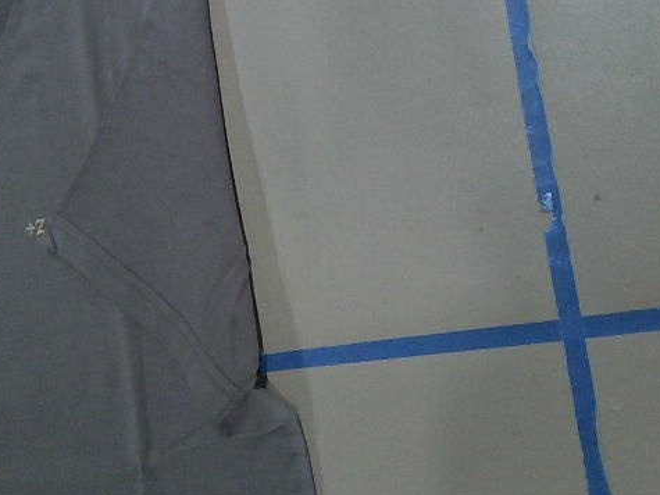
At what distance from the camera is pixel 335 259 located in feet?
1.108

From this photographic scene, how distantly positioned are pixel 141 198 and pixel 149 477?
16.1cm

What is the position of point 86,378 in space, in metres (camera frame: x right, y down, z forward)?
(-0.146, 0.079, 0.397)

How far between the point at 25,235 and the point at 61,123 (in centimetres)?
7.6

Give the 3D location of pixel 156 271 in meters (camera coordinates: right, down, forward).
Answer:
(-0.099, 0.014, 0.374)

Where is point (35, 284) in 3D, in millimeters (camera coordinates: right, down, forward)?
(-185, 23, 414)

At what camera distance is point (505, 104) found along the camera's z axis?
305 mm

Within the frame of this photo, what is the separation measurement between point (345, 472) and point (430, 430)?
0.168ft

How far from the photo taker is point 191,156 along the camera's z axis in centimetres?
36.6

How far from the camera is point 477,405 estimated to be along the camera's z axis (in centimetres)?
30.9

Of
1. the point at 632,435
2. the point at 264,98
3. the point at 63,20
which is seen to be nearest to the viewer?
the point at 632,435

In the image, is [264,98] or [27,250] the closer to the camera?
[264,98]

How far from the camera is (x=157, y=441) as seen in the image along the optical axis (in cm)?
37.6

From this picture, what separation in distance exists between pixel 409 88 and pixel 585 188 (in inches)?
3.94

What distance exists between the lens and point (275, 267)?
0.351 metres

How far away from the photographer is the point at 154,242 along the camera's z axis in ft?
1.232

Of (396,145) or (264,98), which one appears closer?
(396,145)

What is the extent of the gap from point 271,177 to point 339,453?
0.150 metres

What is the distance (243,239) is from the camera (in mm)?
352

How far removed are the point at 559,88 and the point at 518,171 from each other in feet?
0.141

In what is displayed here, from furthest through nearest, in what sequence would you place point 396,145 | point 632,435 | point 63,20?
point 63,20 → point 396,145 → point 632,435

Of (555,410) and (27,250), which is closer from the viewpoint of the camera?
(555,410)

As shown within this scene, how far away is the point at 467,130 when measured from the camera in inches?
12.27
